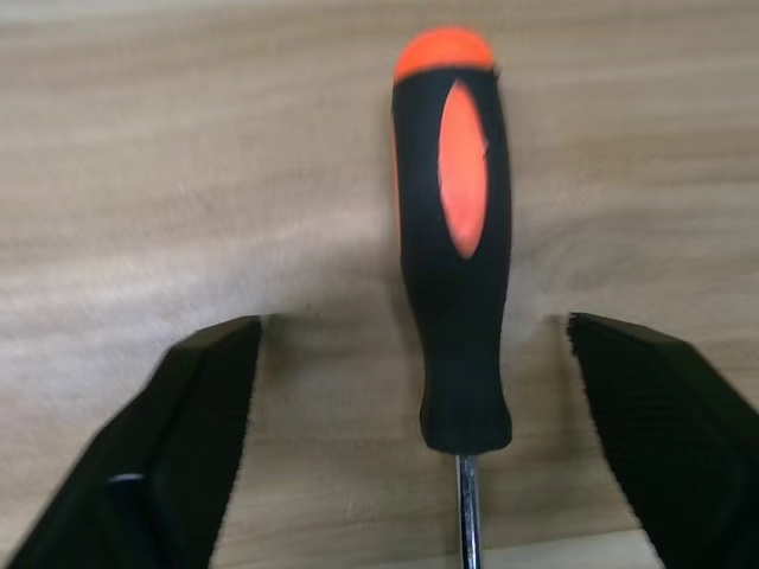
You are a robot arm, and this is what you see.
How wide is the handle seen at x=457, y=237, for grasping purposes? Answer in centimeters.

Probably around 2.2 centimeters.

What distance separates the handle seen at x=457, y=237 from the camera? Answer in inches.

3.6 inches from the camera.

